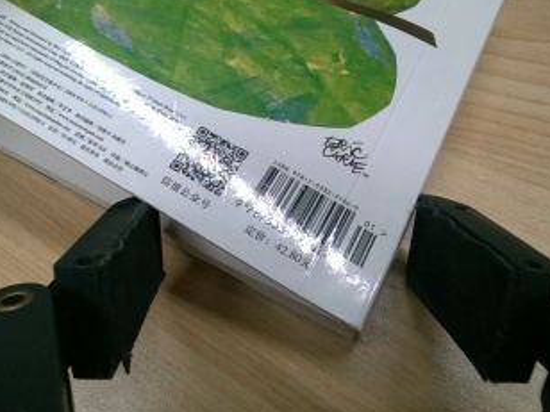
Where in the image do you see a picture book, and how far from the camera (in cm)? Not visible? Then just say "unknown". Answer: (233, 100), 10.8 cm
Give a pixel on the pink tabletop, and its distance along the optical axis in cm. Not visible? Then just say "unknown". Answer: unknown
